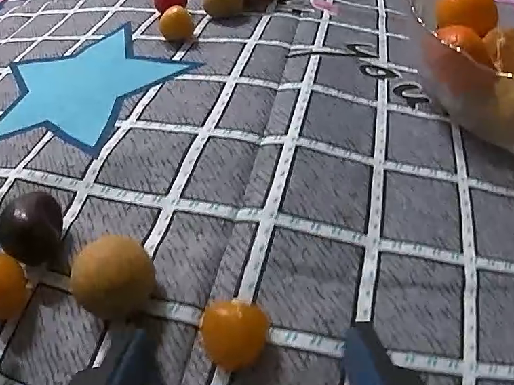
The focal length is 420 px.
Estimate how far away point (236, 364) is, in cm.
11.6
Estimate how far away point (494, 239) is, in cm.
14.7
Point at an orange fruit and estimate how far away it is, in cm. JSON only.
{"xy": [463, 5], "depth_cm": 17.9}
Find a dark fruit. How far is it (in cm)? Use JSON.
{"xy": [30, 221], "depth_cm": 13.2}
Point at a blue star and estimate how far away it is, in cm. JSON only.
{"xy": [75, 93], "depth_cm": 20.9}
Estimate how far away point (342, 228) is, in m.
0.151
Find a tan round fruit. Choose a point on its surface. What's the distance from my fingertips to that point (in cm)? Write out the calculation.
Where the fingertips would meet: pixel (247, 343), depth ≈ 12.9 cm
Tan round fruit: pixel (112, 274), depth ≈ 11.9 cm
Ahead = object depth - fingertip depth = 11.9 - 12.9 = -1.0 cm
Right of the fingertips ≈ -4.0 cm
Down from the fingertips ≈ -2.3 cm
Distance = sqrt(ahead^2 + right^2 + down^2) = sqrt((-1.0)^2 + (-4.0)^2 + (-2.3)^2) = 4.7 cm
